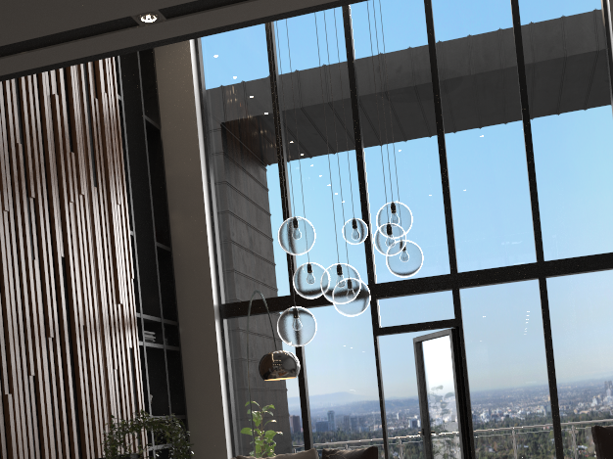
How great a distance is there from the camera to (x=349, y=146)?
9567mm

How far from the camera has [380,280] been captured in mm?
9209

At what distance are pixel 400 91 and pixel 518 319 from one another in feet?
8.92

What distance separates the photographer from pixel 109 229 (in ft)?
25.2

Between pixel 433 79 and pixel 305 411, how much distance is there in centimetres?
369

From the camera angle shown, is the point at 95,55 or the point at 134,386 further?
the point at 134,386

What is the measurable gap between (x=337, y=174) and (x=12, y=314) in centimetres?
448

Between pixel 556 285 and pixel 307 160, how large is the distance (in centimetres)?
296

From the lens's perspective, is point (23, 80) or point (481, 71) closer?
point (23, 80)

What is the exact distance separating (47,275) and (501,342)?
15.3 feet

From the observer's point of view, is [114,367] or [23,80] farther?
[114,367]

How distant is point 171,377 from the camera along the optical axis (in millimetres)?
9232

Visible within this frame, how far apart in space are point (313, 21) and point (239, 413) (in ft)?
14.2

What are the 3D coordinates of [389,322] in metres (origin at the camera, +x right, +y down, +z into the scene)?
(0.88, 0.98, 9.10)

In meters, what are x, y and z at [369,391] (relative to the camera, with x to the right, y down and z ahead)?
(0.68, 1.71, 9.00)

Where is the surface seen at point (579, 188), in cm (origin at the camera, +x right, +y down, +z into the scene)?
(273, -39, 891)

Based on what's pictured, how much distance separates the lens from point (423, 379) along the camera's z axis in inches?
374

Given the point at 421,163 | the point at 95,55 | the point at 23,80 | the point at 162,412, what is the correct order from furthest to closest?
the point at 421,163, the point at 162,412, the point at 23,80, the point at 95,55

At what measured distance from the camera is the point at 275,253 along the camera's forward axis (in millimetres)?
9545

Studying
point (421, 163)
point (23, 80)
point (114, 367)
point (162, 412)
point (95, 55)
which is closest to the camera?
point (95, 55)

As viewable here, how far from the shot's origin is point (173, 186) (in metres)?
9.68

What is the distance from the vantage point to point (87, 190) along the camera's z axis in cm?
743

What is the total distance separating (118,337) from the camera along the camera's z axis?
7.49 m
